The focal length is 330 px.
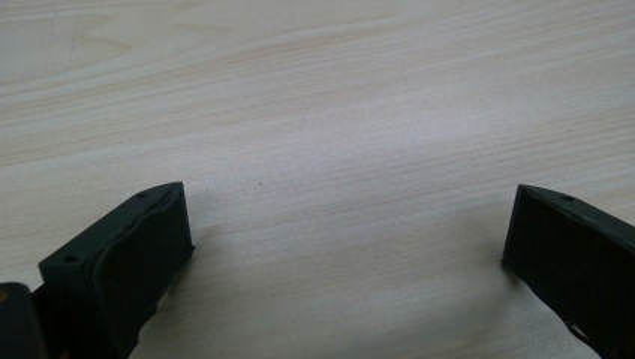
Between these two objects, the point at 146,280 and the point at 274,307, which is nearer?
the point at 146,280

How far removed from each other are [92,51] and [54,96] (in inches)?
1.04

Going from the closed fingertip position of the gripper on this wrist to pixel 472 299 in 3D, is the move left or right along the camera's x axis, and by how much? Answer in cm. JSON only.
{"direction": "right", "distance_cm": 4.2}

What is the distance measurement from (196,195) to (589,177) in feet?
0.493

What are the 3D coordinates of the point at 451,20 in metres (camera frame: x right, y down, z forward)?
(0.063, -0.076, 0.153)

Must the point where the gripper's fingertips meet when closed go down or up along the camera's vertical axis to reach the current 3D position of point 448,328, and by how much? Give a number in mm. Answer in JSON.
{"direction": "down", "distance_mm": 41}

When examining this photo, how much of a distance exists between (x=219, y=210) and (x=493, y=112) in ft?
0.387

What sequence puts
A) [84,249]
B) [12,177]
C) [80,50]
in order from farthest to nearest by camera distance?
[80,50] → [12,177] → [84,249]

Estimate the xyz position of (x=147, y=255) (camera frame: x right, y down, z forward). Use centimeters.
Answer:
(-3.8, 1.7, 7.3)

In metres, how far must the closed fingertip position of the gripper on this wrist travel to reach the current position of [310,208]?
0.014

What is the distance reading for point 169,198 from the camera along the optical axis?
0.083 meters

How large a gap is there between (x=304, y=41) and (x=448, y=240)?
0.350 ft

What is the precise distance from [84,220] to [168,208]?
65 millimetres

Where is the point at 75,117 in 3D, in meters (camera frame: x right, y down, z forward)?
(-0.102, -0.026, 0.136)

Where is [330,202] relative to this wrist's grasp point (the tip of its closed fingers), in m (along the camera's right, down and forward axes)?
(-0.005, 0.001, 0.007)

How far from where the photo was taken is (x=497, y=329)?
10.5 cm

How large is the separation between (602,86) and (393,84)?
9.2 cm

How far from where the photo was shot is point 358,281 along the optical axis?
0.110 meters

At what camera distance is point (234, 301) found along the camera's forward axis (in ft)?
0.356

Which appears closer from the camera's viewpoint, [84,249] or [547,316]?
[84,249]

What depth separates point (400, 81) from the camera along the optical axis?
0.141m

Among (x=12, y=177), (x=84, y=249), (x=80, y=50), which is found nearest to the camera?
(x=84, y=249)

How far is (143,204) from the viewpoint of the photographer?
0.253ft

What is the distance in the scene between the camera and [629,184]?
0.402 feet

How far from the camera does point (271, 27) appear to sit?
15.4cm

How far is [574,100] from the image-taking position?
13.8 cm

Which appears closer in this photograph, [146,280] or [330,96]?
[146,280]
